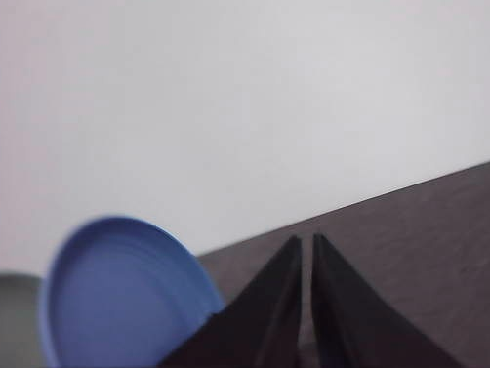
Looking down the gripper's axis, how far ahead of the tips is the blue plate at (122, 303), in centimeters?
19.4 centimeters
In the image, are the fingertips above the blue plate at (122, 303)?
yes
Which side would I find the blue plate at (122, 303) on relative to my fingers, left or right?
left
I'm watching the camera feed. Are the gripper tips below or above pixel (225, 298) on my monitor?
above
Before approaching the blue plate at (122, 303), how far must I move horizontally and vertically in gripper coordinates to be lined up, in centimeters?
15.3 centimeters left and 18.6 centimeters down
